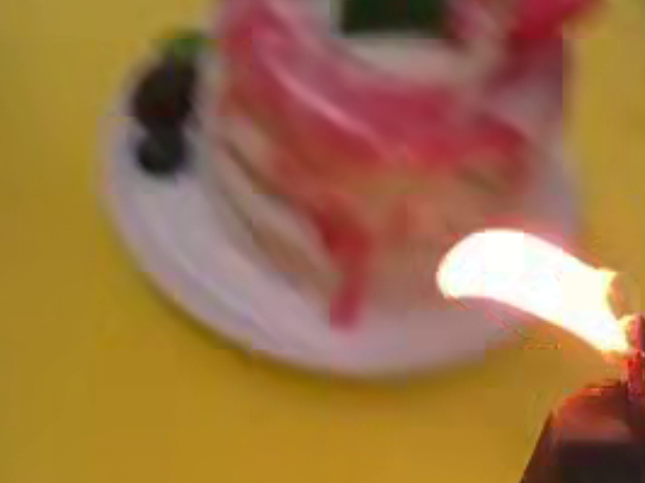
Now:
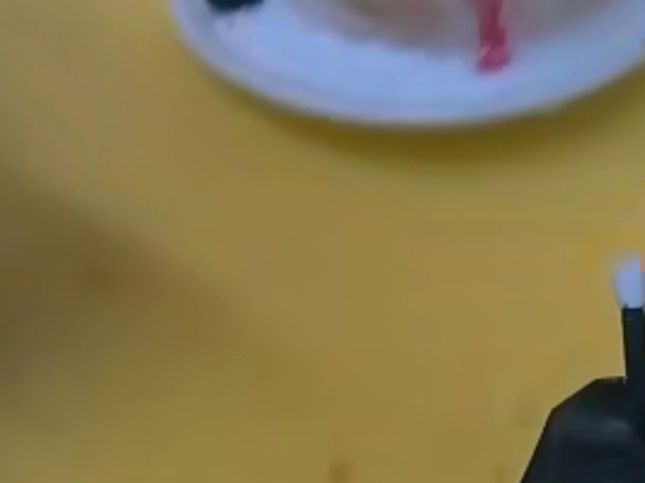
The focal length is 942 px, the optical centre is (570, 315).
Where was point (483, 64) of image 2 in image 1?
[334, 322]
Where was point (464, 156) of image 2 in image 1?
[290, 376]
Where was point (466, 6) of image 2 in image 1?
[331, 273]
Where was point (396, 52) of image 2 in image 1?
[266, 276]
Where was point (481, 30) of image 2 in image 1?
[338, 296]
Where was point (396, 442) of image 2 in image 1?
out of view
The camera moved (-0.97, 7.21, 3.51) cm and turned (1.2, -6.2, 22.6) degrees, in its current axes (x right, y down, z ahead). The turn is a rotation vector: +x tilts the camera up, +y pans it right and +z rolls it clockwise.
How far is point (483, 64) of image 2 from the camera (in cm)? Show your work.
Match in image 1: (334, 322)
Lens distortion: small
With the camera's turn undone = (334, 322) rotated by (-1.2, 6.2, -22.6) degrees = (461, 410)
Disparity in y = 410 - 64 = 346 px
Pixels from centre = 410 - 315 = 95 px
Depth = (focal length * move down - pixels from centre * move ahead) / disparity = (942 * 7.21 - 95 * 3.51) / 346 = (6791.82 - 333.45) / 346 = 6458.37 / 346 = 18.7 cm
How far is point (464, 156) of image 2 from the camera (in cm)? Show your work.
Match in image 1: (290, 376)
Lens distortion: small
With the camera's turn undone = (290, 376) rotated by (-1.2, 6.2, -22.6) degrees = (442, 475)
Disparity in y = 475 - 156 = 319 px
Pixels from centre = 475 - 315 = 160 px
Depth = (focal length * move down - pixels from centre * move ahead) / disparity = (942 * 7.21 - 160 * 3.51) / 319 = (6791.82 - 561.6) / 319 = 6230.22 / 319 = 19.5 cm
